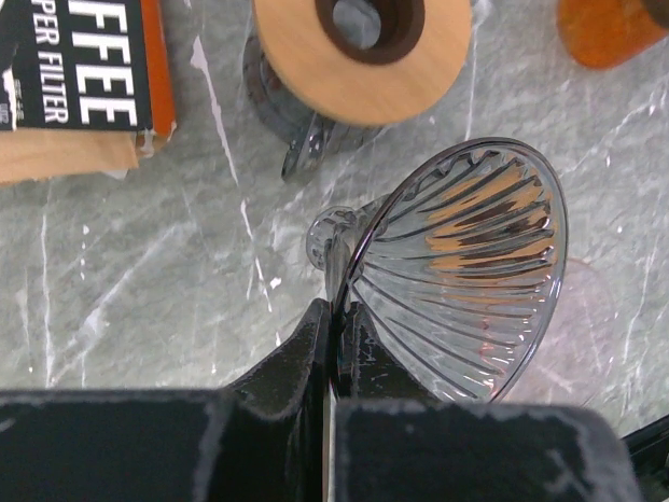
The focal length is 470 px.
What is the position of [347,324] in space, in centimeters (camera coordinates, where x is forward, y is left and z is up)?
(11.7, -0.3, -1.9)

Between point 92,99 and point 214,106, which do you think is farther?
point 214,106

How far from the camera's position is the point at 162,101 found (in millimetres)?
279

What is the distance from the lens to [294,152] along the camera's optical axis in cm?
27.7

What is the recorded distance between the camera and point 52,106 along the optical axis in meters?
0.248

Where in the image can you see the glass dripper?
[467,274]

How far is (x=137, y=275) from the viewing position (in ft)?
1.051

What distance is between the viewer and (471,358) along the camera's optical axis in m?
0.179

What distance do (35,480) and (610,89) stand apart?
0.504 meters

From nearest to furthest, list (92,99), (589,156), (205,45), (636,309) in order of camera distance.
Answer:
1. (92,99)
2. (205,45)
3. (589,156)
4. (636,309)

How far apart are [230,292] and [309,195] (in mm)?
91

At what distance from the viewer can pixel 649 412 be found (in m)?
0.461

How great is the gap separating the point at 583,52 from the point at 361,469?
462mm

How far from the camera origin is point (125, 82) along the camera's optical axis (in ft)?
0.863

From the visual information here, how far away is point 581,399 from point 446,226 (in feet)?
1.202

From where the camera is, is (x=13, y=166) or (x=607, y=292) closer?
(x=13, y=166)

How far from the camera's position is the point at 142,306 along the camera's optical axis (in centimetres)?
32.3

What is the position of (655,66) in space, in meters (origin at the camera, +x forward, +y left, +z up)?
(0.431, -0.313, 0.180)
